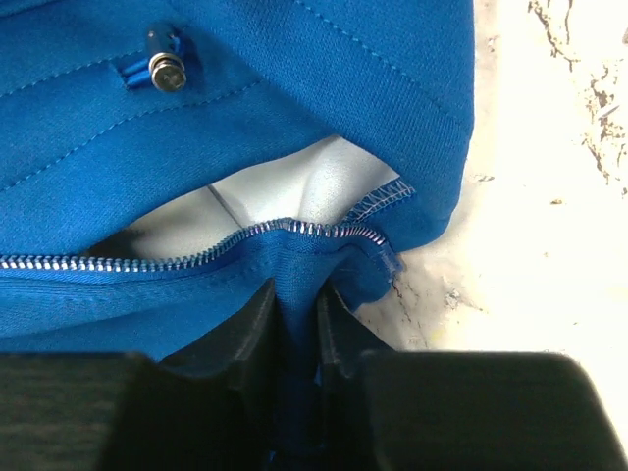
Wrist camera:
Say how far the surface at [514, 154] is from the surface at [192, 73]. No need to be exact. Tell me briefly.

About 10cm, straight-line.

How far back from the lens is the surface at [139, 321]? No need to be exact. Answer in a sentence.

It's 15cm away.

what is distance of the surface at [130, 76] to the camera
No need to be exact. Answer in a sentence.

I'd say 12cm.

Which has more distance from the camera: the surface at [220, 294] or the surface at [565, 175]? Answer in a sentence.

The farther one is the surface at [220, 294].

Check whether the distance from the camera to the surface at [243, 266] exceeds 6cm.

yep

